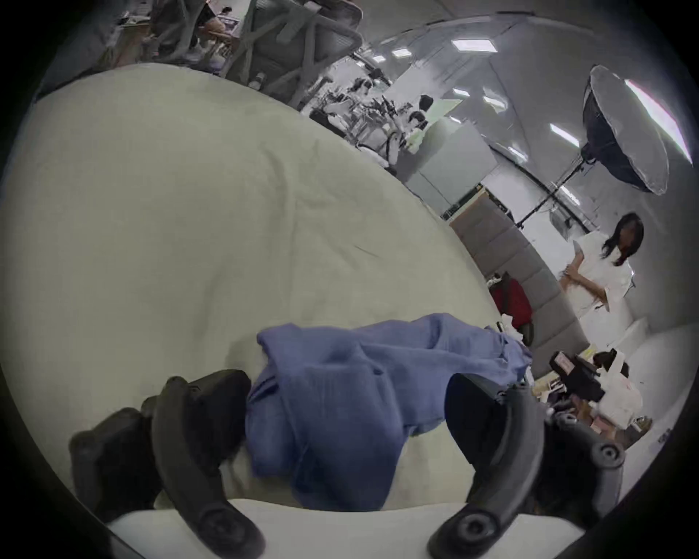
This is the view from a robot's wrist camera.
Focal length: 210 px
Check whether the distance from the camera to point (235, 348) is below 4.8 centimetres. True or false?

false

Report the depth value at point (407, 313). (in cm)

23 centimetres

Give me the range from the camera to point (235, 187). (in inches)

7 inches

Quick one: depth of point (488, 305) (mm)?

682 millimetres

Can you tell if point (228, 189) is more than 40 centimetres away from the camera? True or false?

false

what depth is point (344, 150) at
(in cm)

61 centimetres

